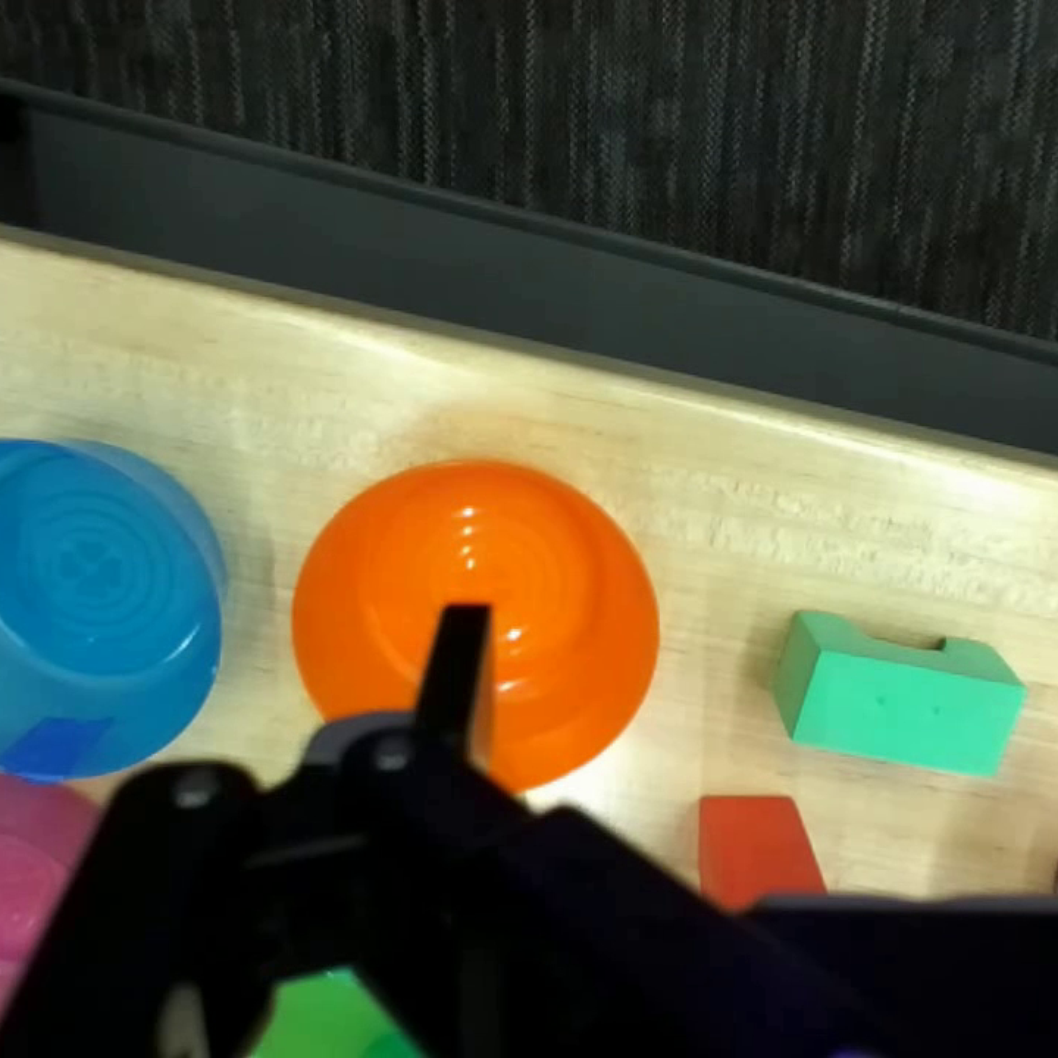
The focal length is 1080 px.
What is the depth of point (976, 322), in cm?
140.3
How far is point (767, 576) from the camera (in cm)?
39.5
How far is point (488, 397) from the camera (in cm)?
37.7
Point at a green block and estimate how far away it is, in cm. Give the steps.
Pixel: (895, 703)
Edge pixels: (776, 671), (1015, 716)
Apparent size = sqrt((1015 - 776)**2 + (716 - 671)**2) = 243 px
True size ~ 8.3 cm
Depth = focal length * true size / apparent size = 1080 * 8.3 / 243 = 36.9 cm
